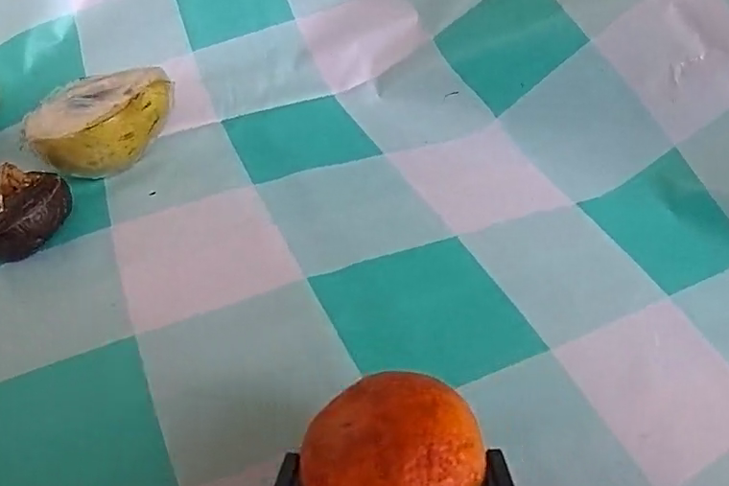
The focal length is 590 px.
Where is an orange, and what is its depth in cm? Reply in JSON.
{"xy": [390, 467], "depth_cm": 10.0}
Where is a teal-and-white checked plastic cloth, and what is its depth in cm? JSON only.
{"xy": [636, 129], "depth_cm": 22.5}
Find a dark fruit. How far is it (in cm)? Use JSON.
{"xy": [28, 207], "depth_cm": 17.7}
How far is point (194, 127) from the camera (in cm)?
24.7
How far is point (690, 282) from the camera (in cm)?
20.5
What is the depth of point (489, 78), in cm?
24.7
